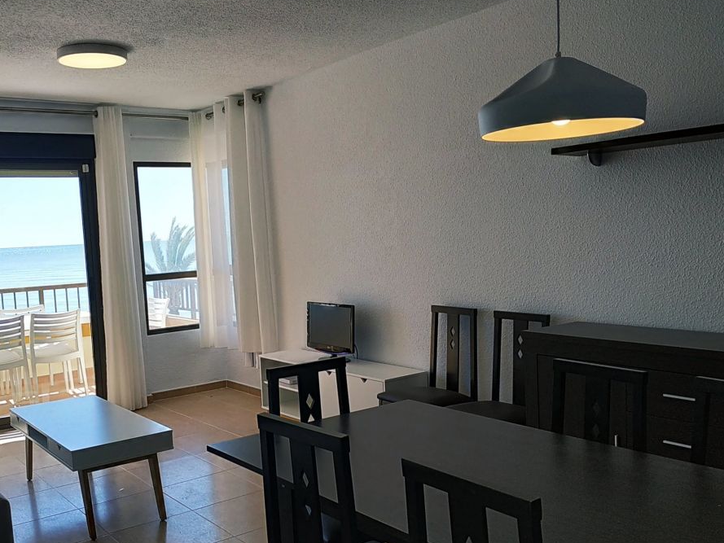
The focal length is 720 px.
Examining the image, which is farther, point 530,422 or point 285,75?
point 285,75

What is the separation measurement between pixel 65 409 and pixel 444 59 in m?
3.06

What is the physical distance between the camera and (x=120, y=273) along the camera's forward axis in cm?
590

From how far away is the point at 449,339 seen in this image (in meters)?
4.34

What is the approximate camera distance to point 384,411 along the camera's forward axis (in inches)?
106

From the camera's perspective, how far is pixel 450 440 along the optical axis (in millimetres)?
2294

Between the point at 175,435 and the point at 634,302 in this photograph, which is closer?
the point at 634,302

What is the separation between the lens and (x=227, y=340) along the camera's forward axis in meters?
6.37

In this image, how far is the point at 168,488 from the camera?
4102 millimetres

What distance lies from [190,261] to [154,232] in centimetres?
43

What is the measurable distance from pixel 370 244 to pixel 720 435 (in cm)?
268

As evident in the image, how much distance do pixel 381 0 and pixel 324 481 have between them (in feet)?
8.58

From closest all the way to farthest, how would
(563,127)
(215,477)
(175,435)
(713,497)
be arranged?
(713,497), (563,127), (215,477), (175,435)

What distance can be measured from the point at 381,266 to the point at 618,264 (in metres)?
1.75

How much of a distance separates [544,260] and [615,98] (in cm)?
209

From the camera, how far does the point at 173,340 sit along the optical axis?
648cm

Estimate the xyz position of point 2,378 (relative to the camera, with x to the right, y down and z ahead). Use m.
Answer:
(-2.88, 0.85, 5.57)

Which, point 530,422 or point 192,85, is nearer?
point 530,422

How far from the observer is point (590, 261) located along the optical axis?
12.1 feet

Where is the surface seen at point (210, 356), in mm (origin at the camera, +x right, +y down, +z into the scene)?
(-1432, 809, 6734)

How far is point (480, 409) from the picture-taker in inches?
149

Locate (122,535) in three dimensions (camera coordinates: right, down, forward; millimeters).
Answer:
(-1192, 1315, 3482)

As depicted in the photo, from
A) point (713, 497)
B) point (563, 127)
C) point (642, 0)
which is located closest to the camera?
point (713, 497)
